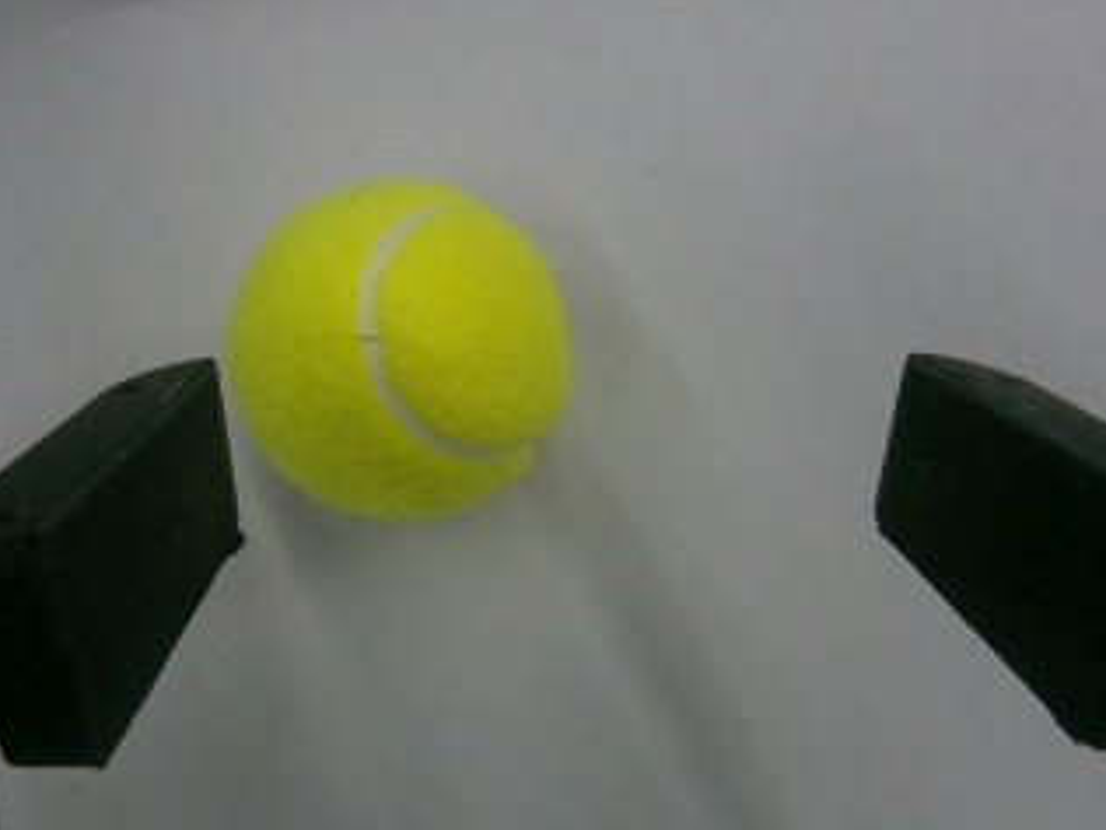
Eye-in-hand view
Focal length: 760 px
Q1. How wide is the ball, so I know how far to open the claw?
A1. 6 centimetres

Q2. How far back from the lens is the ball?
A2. 12 centimetres

